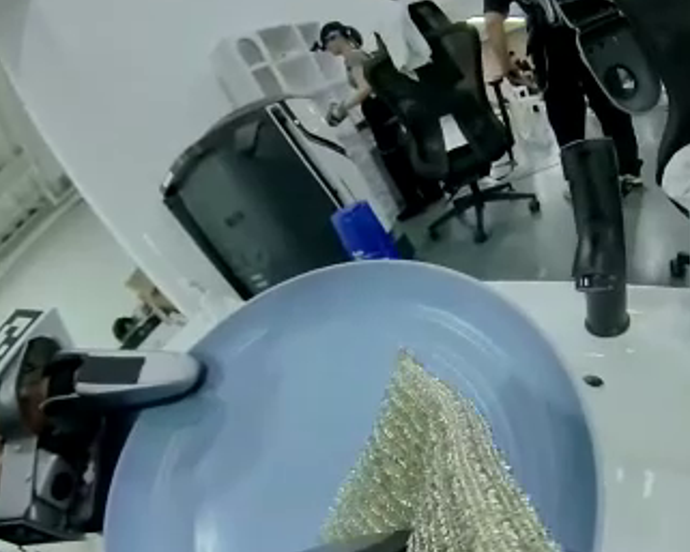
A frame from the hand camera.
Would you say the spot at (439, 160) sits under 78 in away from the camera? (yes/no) Yes
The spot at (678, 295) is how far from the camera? 8.8 in
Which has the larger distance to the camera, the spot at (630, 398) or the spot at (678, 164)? The spot at (678, 164)
